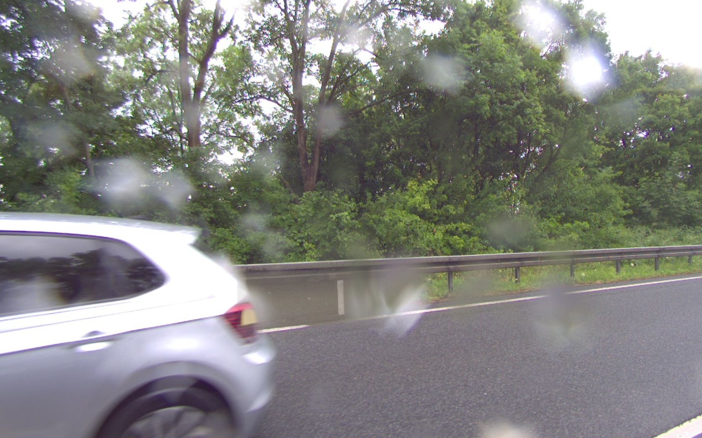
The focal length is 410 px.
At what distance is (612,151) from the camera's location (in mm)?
21103

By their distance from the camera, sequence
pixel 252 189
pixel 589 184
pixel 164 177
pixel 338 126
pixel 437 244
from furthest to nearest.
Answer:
pixel 589 184 > pixel 338 126 > pixel 437 244 > pixel 252 189 > pixel 164 177

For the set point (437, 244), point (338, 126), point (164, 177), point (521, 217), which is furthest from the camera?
point (338, 126)

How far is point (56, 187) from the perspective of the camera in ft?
22.8

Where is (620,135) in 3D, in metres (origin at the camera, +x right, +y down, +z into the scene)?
(14.62, -4.39, 22.14)

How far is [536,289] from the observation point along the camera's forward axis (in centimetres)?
849

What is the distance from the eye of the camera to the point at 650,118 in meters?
19.3

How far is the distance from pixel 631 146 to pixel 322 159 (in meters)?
15.8

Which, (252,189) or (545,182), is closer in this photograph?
(252,189)

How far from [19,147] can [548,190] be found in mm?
14555

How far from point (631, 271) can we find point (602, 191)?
31.2 ft

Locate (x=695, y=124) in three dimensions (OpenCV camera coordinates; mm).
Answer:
(15975, -4197, 18827)

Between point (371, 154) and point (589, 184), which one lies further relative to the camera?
point (589, 184)

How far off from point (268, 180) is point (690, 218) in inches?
762

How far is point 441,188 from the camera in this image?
1314 centimetres

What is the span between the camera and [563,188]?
16113mm

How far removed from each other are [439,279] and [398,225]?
166 cm

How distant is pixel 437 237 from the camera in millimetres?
12087

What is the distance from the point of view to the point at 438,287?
8.04 metres

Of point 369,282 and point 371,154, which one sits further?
point 371,154

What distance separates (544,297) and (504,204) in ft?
20.2

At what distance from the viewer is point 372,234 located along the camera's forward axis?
10600 mm

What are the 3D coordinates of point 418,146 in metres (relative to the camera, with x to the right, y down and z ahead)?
(2.13, -2.19, 12.92)
